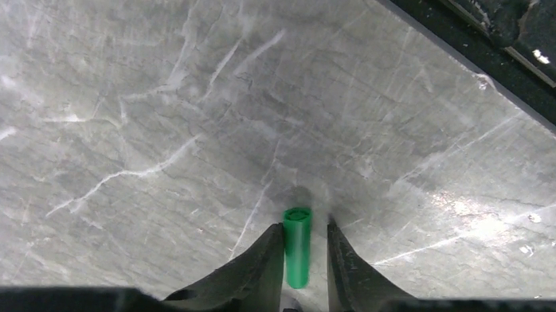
the green-capped marker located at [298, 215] lateral position vs fingertips: left 0.004 metres
